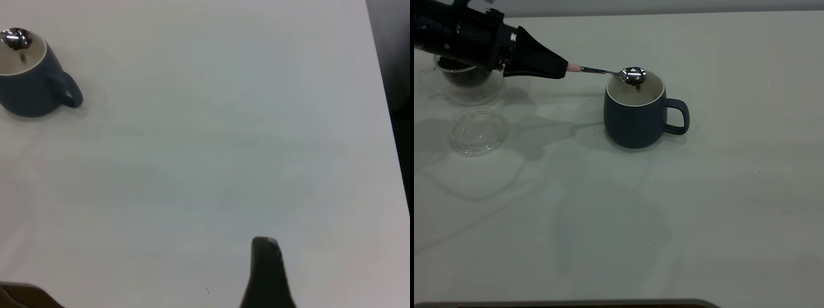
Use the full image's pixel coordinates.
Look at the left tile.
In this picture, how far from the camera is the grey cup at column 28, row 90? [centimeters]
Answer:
50.5 centimeters
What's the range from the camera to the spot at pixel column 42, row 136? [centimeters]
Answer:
54.3 centimeters
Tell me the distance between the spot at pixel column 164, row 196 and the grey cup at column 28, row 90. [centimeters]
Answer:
22.2 centimeters
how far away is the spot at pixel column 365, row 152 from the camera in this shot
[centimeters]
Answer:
54.1 centimeters
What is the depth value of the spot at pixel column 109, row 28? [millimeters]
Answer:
644 millimeters
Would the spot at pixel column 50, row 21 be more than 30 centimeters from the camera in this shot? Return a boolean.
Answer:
true
